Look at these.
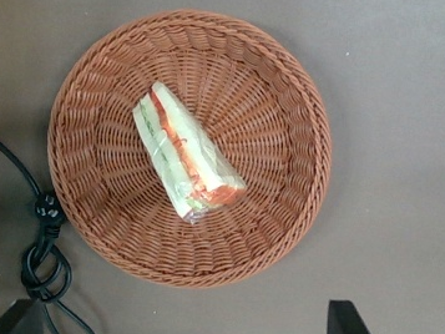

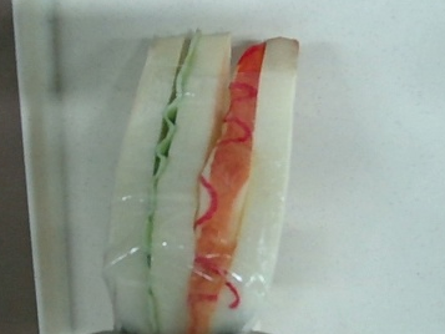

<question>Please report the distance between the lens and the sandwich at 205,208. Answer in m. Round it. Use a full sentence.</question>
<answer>Measured from the camera, the sandwich at 205,208 is 0.12 m away.</answer>
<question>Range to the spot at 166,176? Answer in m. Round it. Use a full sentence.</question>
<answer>The depth at the spot at 166,176 is 0.13 m.</answer>
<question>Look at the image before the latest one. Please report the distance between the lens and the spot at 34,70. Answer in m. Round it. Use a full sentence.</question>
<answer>Judging by eye, the spot at 34,70 is 0.54 m from the camera.</answer>
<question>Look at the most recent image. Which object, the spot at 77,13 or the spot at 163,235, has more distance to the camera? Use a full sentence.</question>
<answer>Of the spot at 77,13 and the spot at 163,235, the one with the larger depth is the spot at 77,13.</answer>
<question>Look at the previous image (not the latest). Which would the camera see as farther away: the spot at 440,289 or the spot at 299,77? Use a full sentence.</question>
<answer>Looking at the spot at 440,289 and the spot at 299,77, the one further back is the spot at 440,289.</answer>
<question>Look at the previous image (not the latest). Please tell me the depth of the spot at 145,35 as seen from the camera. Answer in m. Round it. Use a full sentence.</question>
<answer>The distance between the lens and the spot at 145,35 is 0.48 m.</answer>
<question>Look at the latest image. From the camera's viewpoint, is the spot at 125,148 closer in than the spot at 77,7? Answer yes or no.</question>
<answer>yes</answer>
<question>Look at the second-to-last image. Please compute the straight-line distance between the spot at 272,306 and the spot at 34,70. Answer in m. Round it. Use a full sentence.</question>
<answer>Taking depth into account, the spot at 272,306 and the spot at 34,70 are 0.39 m apart.</answer>
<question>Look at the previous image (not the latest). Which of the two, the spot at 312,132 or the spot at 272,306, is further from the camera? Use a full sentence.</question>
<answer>Of the spot at 312,132 and the spot at 272,306, the one sitting further away is the spot at 272,306.</answer>
